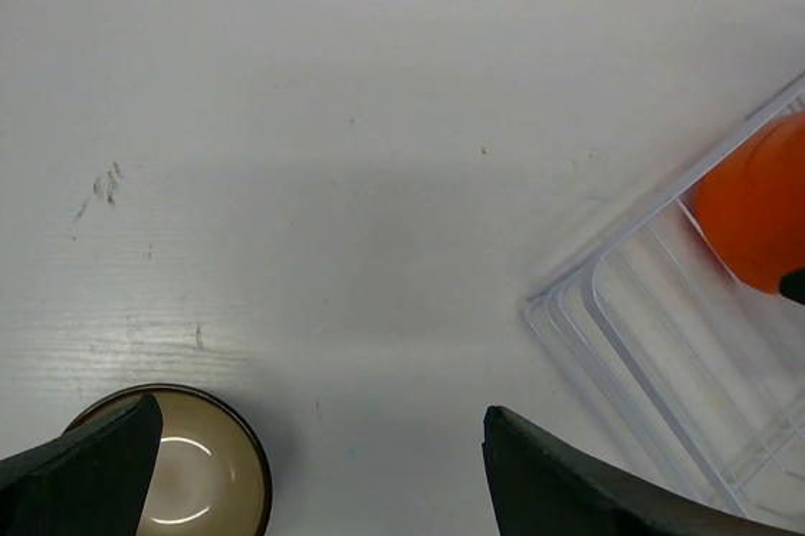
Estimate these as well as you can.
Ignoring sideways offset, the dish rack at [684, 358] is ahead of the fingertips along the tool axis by 17.2 cm.
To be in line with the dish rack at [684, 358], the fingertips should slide 25.0 cm to the right.
